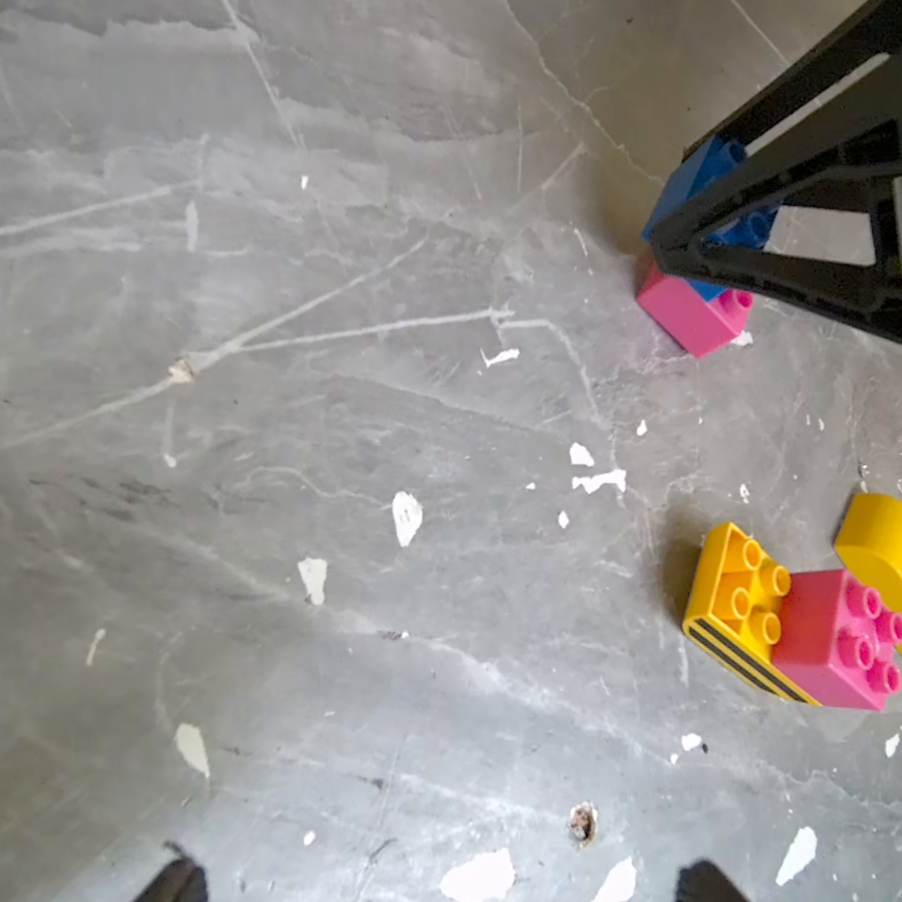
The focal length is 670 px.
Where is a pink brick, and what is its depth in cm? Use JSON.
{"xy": [843, 634], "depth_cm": 20.4}
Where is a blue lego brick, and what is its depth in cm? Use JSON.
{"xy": [749, 237], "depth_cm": 19.7}
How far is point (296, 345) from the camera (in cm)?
16.6
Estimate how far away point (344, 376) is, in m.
0.171
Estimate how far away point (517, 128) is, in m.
0.215
